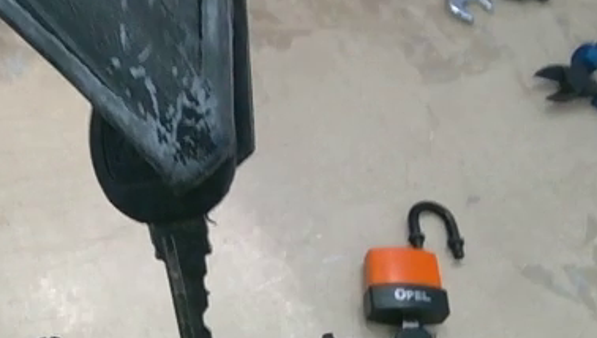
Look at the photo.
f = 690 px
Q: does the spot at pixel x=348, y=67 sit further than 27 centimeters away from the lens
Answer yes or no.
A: Yes
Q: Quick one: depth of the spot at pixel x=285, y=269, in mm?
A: 418 millimeters
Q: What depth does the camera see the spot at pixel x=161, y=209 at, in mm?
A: 119 millimeters
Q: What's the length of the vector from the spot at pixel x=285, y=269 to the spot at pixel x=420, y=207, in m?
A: 0.099 meters
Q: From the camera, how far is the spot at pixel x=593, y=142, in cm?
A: 51.4 centimeters
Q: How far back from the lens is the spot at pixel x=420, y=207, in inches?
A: 17.9 inches
